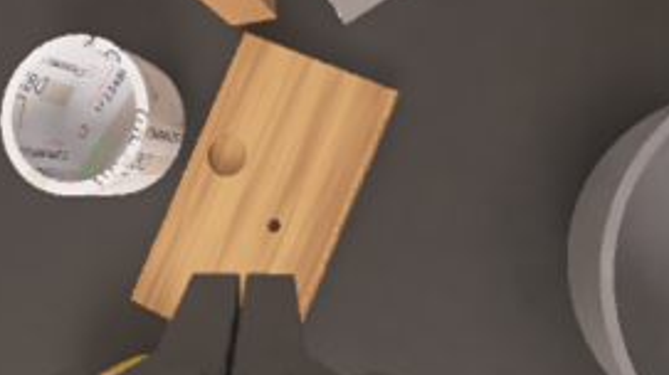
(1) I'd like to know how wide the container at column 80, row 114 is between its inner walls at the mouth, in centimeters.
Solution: 5.3 centimeters.
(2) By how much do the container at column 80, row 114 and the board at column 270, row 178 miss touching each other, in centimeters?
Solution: 1.0 centimeters.
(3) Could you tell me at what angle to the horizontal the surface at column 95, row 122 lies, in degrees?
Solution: 0°.
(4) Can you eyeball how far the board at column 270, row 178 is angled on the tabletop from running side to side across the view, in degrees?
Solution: 67°.
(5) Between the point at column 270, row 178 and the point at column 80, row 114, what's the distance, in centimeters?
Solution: 9.2 centimeters.
